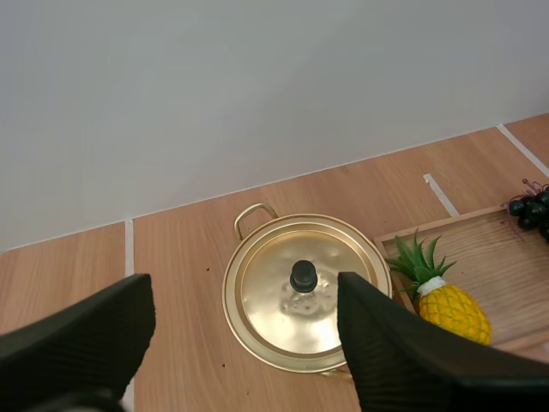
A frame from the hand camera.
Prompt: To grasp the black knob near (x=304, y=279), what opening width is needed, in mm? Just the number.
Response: 26

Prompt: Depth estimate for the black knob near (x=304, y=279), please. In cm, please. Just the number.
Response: 31.7

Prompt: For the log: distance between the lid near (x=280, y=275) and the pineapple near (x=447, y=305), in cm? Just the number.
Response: 16.6

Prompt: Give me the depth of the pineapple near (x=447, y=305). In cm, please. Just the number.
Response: 32.3

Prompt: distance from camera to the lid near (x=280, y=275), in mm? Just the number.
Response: 346

